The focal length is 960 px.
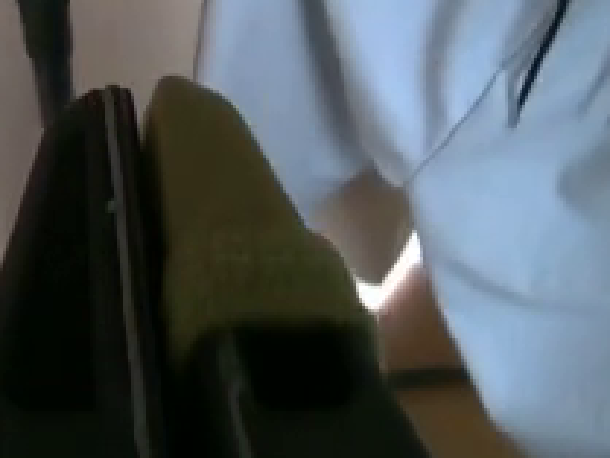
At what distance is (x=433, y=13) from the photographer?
1.971 feet

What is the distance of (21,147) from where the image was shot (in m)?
0.83

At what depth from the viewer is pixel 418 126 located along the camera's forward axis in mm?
657

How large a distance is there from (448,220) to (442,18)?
150mm

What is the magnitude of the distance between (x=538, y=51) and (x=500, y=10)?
0.100ft

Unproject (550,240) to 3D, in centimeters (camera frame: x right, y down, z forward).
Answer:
(15.2, 0.5, 67.2)

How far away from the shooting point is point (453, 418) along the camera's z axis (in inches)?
48.27

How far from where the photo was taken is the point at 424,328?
4.193 ft

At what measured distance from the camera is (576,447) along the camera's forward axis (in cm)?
80.8

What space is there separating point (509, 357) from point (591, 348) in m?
0.06

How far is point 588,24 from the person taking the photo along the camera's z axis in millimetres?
544

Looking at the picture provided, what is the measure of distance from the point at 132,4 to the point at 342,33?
0.17 metres

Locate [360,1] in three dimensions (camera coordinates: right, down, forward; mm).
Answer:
(33, -143, 610)

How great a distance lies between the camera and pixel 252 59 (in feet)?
2.41

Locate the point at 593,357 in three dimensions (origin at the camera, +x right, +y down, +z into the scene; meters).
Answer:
(0.190, 0.085, 0.724)

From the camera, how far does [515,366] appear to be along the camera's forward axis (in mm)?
768
